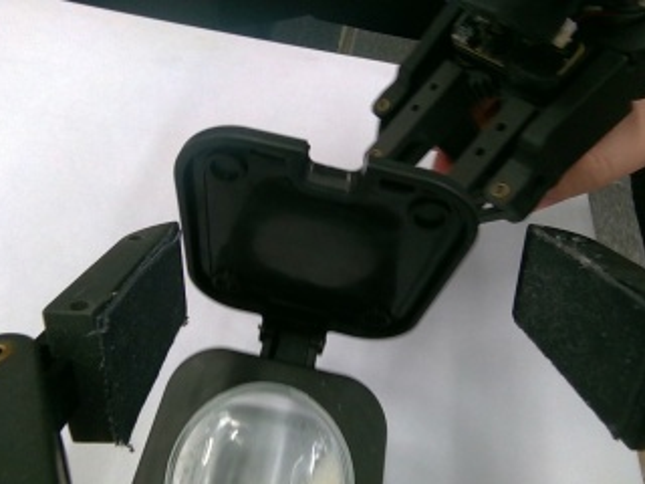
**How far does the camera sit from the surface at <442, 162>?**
The depth is 19.7 cm.

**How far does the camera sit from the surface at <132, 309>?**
The depth is 7.4 cm.

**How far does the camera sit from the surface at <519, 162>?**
The depth is 14.6 cm.

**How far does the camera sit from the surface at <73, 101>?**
The depth is 29.8 cm.

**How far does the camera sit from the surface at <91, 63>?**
The depth is 31.8 cm.

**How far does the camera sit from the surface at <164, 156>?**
The depth is 28.5 cm.

